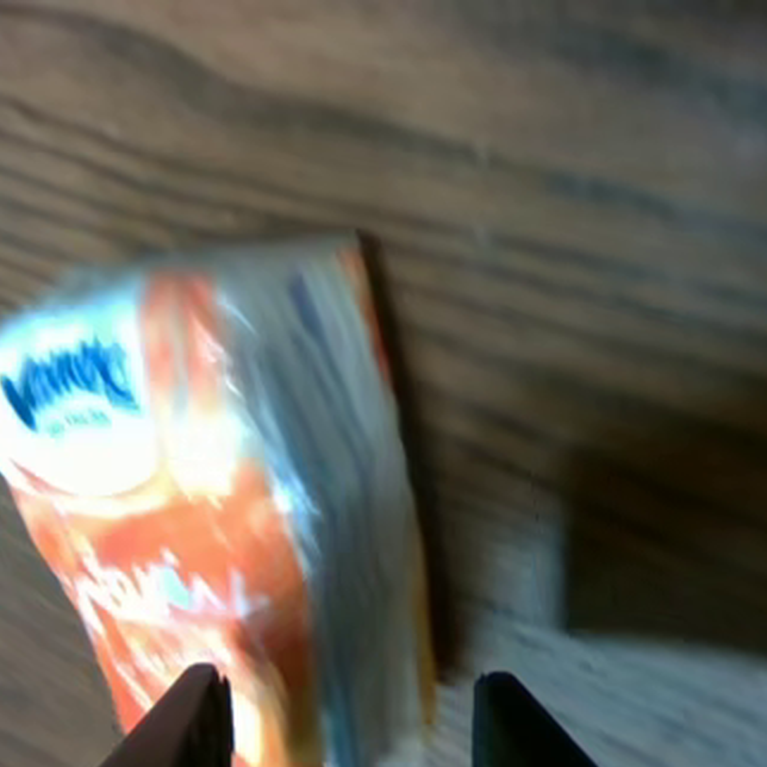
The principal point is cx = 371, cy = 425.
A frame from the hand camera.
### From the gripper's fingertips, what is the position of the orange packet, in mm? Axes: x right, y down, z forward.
[-21, -37, -12]

